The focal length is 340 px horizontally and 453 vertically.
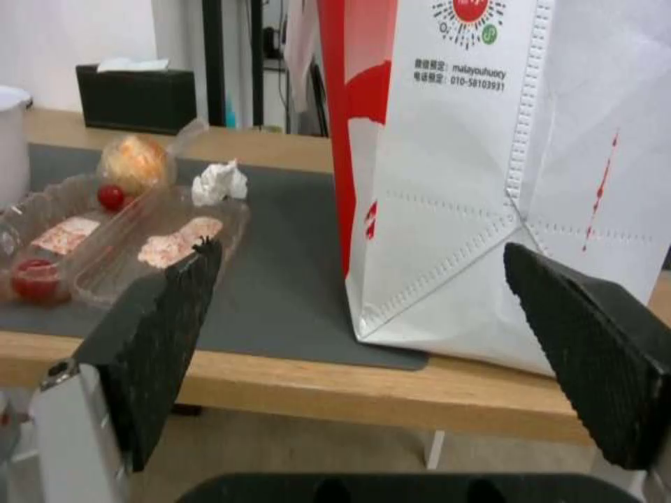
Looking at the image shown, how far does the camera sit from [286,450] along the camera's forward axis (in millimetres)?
1133

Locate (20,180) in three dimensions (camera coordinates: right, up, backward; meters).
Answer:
(-0.391, 0.066, -0.418)

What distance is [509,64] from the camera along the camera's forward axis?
0.216m

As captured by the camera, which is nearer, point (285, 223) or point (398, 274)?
point (398, 274)

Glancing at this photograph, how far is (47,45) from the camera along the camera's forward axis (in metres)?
0.793

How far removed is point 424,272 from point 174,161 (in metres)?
0.421

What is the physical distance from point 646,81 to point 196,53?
3.549ft

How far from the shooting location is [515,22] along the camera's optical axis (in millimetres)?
212

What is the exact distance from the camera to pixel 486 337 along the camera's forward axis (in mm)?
250

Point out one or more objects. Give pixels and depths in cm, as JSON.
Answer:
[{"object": "takeout bag", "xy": [489, 175], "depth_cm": 22.9}, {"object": "crumpled white tissue", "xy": [220, 183], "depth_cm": 47.5}]

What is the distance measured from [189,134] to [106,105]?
20.6 centimetres

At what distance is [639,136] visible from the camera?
207 mm

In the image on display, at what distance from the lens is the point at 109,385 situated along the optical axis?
7.3 cm

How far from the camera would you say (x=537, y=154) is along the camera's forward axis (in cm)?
22.1

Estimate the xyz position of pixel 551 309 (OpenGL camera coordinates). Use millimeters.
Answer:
(63, -13, -100)

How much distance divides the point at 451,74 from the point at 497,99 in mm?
32

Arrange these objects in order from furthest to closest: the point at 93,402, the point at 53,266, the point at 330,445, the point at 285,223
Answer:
the point at 330,445 → the point at 285,223 → the point at 53,266 → the point at 93,402

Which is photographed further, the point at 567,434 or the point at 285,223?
the point at 285,223
